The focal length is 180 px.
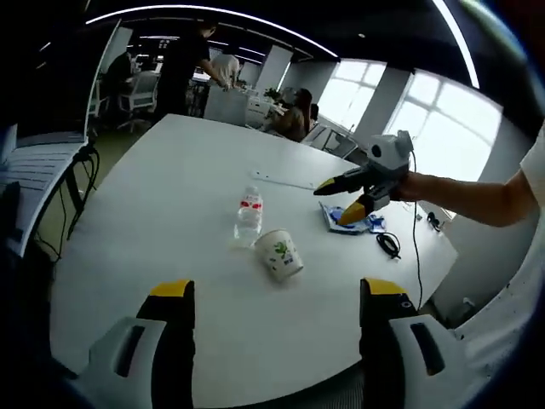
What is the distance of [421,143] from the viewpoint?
6.300 ft

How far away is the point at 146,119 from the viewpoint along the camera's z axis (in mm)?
2172

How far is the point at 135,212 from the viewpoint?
0.29 meters

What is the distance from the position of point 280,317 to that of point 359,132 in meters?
3.51

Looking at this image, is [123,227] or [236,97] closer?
[123,227]

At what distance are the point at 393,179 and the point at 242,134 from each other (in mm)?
845

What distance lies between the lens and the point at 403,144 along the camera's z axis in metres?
0.24

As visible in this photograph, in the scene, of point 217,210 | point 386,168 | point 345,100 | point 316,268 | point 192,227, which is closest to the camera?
point 386,168

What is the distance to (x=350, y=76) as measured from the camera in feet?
10.62

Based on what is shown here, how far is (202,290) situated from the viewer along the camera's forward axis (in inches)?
9.70

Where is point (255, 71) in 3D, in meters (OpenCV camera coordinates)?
(-0.764, -4.717, 5.108)

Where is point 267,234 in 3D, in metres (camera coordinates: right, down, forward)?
(-0.017, 0.058, 0.328)

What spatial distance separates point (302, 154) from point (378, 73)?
11.175 ft

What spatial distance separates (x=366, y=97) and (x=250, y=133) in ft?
10.66

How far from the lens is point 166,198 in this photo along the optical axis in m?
0.37

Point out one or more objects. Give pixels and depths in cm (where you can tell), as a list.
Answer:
- white power strip (284, 180): 66.3 cm
- red label (255, 205): 38.3 cm
- blue packet (363, 223)
- white table (153, 204): 33.2 cm

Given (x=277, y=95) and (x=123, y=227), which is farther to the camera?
(x=277, y=95)

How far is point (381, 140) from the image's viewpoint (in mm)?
254
